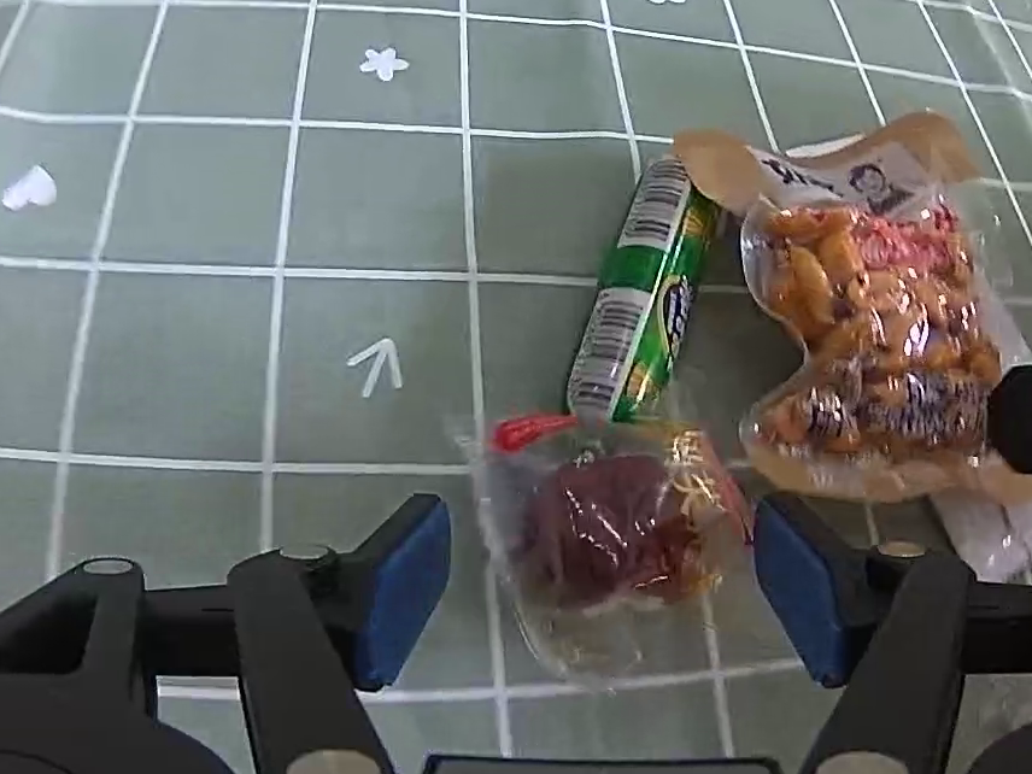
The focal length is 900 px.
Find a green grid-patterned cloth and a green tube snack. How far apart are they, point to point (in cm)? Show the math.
Green grid-patterned cloth: pixel (57, 138), depth ≈ 21.0 cm
Green tube snack: pixel (627, 356), depth ≈ 19.5 cm
Difference in the image plane ≈ 16.3 cm
Depth difference = 21.0 - 19.5 = 1.5 cm
Straight-line distance = √(difference in the image plane² + depth difference²) = √(16.3² + 1.5²) = 16.4 cm
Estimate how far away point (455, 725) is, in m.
0.165
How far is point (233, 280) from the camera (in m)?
0.204
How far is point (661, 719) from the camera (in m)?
0.175
